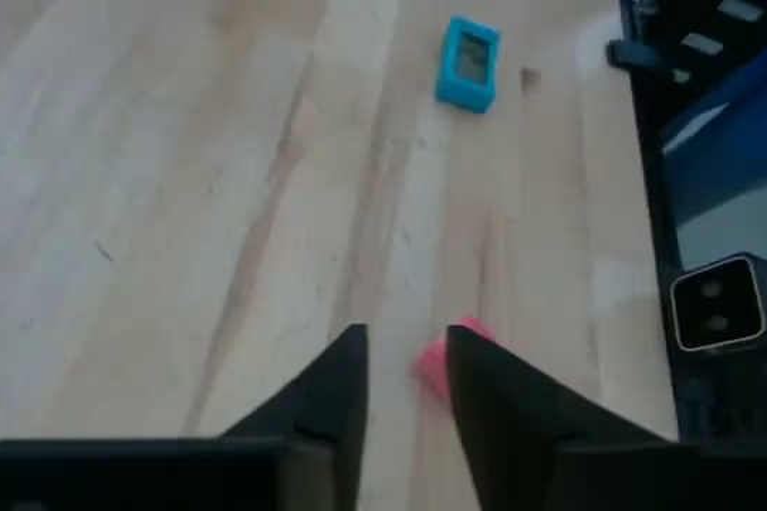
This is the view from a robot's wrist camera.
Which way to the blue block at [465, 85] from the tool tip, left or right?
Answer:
right
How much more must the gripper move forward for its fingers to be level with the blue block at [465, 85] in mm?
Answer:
196 millimetres
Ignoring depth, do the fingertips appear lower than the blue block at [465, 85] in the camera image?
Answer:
yes
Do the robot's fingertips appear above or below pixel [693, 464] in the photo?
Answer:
above
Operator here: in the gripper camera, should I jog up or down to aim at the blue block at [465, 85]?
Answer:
up
